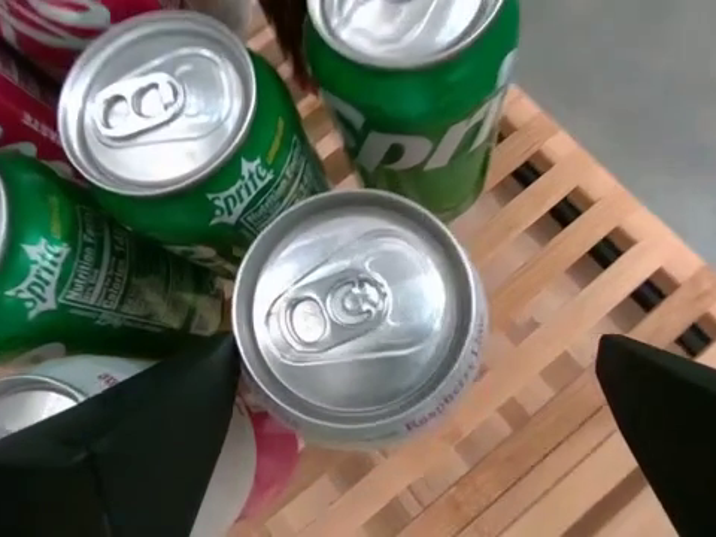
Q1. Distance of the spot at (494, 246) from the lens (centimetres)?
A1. 23.0

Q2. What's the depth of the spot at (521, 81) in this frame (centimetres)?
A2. 130.3

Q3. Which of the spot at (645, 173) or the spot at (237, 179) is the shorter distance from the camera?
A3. spot at (237, 179)

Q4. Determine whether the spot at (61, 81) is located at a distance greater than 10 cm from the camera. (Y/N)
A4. Y

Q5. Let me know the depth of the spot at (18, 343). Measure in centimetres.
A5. 14.2

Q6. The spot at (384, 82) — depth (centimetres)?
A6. 13.0

